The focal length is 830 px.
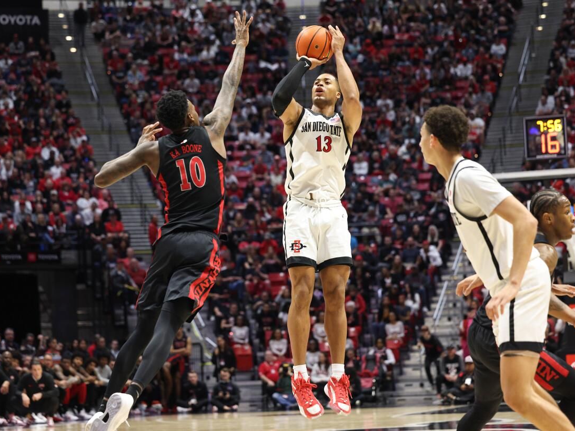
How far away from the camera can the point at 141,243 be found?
876 inches

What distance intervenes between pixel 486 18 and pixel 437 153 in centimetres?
2485

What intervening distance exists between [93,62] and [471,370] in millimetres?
19063

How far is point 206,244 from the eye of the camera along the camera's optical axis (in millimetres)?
6206

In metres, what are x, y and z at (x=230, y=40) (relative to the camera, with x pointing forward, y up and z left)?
(28.31, 5.96, 1.93)

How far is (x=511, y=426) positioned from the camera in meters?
8.51

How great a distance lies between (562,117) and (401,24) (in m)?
15.8

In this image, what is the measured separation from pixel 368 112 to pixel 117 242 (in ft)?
31.6

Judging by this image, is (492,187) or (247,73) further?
(247,73)

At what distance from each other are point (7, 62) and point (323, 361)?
16788mm

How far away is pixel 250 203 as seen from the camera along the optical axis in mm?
21474

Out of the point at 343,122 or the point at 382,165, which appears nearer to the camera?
the point at 343,122

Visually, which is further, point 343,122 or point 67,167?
point 67,167

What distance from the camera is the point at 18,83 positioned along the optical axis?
26.5m

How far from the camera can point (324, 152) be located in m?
7.40

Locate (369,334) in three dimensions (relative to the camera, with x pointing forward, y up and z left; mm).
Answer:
(17913, -2563, -1765)

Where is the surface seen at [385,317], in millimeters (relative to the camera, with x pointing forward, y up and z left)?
(17505, -2151, -2057)

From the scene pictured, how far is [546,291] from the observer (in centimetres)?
472

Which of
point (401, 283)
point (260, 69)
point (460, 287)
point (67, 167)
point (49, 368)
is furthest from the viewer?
point (260, 69)

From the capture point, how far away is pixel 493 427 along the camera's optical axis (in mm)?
8551

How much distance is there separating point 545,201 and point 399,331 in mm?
12194

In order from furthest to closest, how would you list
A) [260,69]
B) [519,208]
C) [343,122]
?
[260,69]
[343,122]
[519,208]

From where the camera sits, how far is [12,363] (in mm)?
15152
